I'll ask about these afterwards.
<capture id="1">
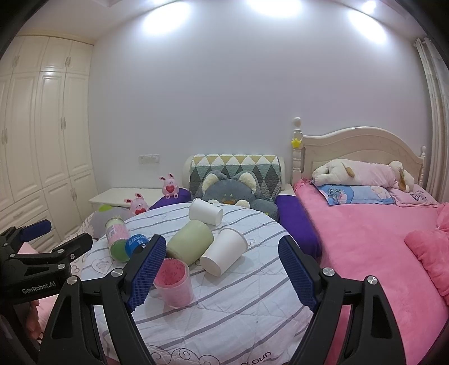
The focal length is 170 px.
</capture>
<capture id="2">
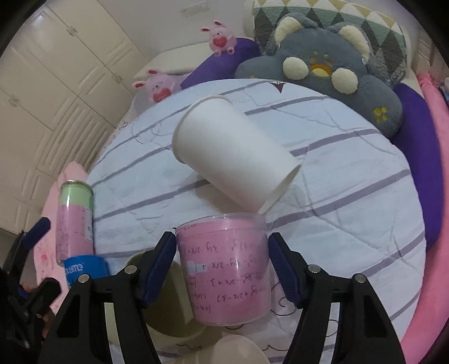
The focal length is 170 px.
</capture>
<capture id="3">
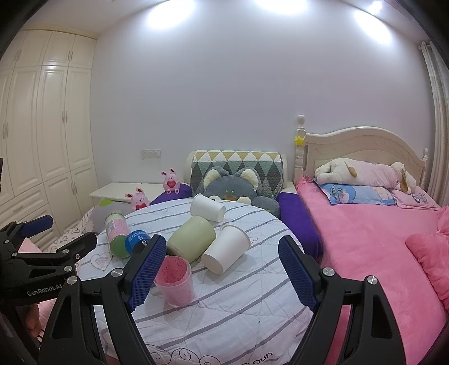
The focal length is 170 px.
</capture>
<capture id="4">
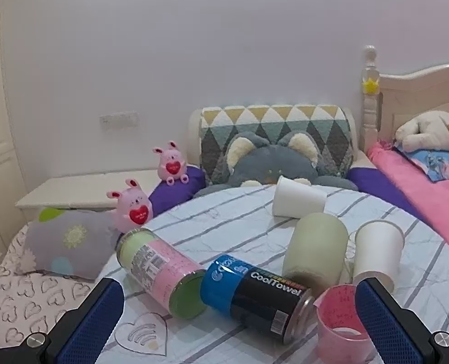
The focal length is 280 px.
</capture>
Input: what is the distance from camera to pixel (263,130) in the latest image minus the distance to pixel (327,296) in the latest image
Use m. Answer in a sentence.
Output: Along the optical axis, pixel (263,130) in the latest image lies beyond pixel (327,296) in the latest image by 0.931 m.
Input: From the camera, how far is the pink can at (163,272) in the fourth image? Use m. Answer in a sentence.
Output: The pink can at (163,272) in the fourth image is at a depth of 0.288 m.
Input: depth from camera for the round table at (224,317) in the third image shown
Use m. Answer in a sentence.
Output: The z-distance from the camera to the round table at (224,317) in the third image shown is 0.216 m.
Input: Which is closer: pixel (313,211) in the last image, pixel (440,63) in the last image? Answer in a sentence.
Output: For pixel (313,211) in the last image versus pixel (440,63) in the last image, closer to the camera is pixel (313,211) in the last image.
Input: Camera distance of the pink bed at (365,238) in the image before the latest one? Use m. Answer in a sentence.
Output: The depth at the pink bed at (365,238) in the image before the latest one is 0.541 m.
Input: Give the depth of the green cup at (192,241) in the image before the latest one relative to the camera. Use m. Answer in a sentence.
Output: The z-distance from the camera to the green cup at (192,241) in the image before the latest one is 0.331 m.
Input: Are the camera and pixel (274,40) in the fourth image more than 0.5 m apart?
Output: yes
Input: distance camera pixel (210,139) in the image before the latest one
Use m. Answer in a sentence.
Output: Looking through the camera, pixel (210,139) in the image before the latest one is about 1.343 m away.
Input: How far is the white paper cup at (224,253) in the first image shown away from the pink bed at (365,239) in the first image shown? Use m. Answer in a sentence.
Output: Measured point to point, the white paper cup at (224,253) in the first image shown and the pink bed at (365,239) in the first image shown are 0.670 m apart.
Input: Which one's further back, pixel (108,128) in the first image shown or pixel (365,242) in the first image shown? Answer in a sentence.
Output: Depth comparison of pixel (108,128) in the first image shown and pixel (365,242) in the first image shown: the farther is pixel (108,128) in the first image shown.
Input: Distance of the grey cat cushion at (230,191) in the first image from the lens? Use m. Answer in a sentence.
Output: The grey cat cushion at (230,191) in the first image is at a depth of 1.076 m.
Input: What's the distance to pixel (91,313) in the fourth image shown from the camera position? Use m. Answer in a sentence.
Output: The distance from the camera to pixel (91,313) in the fourth image shown is 0.079 m.
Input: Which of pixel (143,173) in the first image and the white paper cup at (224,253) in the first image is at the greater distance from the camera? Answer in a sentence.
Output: In terms of distance to the camera, between pixel (143,173) in the first image and the white paper cup at (224,253) in the first image the larger belongs to pixel (143,173) in the first image.
